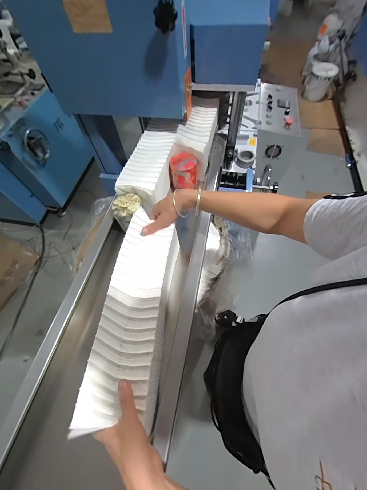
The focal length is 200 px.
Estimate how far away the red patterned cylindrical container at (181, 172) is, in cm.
66.6
